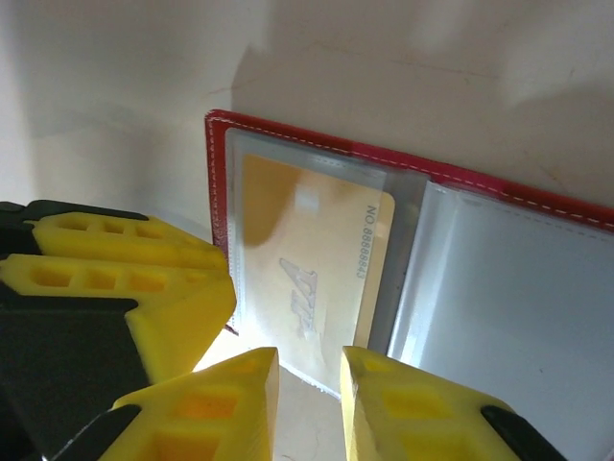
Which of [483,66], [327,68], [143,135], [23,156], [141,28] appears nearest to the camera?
[483,66]

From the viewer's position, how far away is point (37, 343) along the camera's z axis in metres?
0.089

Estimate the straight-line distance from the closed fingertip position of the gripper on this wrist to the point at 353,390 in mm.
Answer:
22

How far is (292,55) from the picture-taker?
0.112 metres

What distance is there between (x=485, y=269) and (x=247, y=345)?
11.8cm

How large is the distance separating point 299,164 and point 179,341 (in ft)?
0.211

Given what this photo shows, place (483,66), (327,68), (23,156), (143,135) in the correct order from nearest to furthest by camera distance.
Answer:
(483,66) < (327,68) < (143,135) < (23,156)

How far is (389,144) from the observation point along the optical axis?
0.344 ft

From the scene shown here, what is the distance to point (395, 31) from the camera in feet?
0.305

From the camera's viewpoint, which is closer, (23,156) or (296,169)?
(296,169)

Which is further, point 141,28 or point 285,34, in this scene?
point 141,28

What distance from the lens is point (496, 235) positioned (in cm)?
9.6

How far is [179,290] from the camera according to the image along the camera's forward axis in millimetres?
112

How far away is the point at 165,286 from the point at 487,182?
0.308ft

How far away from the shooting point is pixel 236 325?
0.178 meters

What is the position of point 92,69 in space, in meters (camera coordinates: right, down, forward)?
(-0.100, -0.076, 0.176)

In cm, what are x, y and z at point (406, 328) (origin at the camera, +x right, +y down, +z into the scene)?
(3.2, 3.1, 12.0)

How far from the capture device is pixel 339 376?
0.146 metres

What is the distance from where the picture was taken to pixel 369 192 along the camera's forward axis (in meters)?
0.110

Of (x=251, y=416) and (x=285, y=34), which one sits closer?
(x=251, y=416)

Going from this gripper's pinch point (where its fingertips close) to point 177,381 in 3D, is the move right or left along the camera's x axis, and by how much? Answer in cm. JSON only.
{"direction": "left", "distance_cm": 2.6}

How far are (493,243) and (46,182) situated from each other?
0.283m

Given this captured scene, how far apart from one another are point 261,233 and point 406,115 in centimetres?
6.8

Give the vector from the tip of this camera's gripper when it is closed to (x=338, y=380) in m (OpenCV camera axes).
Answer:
(0.012, 0.026, 0.054)

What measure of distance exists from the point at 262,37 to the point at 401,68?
0.153ft

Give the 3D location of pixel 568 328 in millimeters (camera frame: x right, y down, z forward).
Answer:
(66, 24, 93)

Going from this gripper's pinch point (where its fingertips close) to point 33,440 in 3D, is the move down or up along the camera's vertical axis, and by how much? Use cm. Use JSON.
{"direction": "down", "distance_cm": 2.1}
